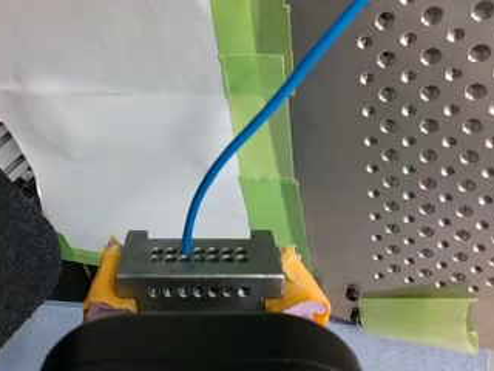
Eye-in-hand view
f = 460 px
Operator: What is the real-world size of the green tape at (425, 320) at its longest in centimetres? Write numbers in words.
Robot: eight centimetres
